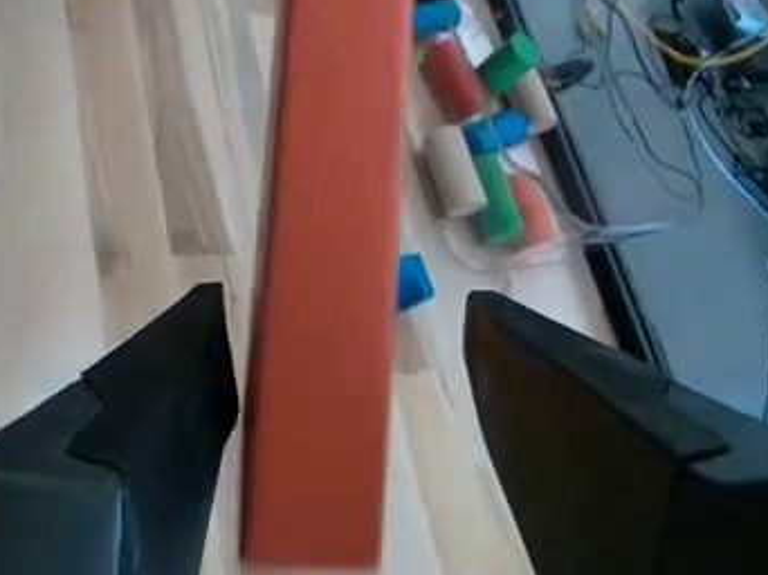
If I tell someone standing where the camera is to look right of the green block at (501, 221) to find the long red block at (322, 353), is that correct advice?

no

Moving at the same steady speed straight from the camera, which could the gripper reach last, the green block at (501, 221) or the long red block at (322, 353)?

the green block

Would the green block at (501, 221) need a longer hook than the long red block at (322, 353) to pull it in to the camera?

yes

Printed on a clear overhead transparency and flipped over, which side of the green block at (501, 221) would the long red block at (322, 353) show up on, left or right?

right

